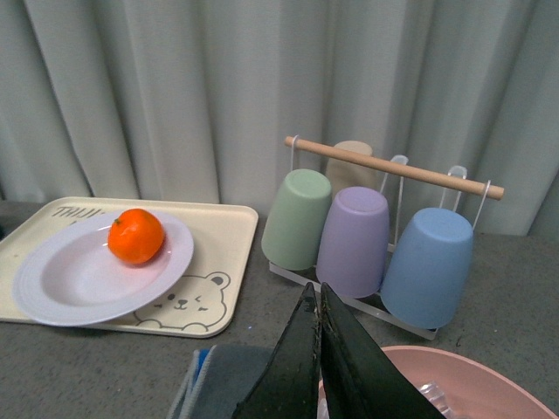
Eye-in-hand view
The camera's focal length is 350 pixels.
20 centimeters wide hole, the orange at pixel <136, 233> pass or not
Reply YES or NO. YES
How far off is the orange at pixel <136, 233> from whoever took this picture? 45.7 centimeters
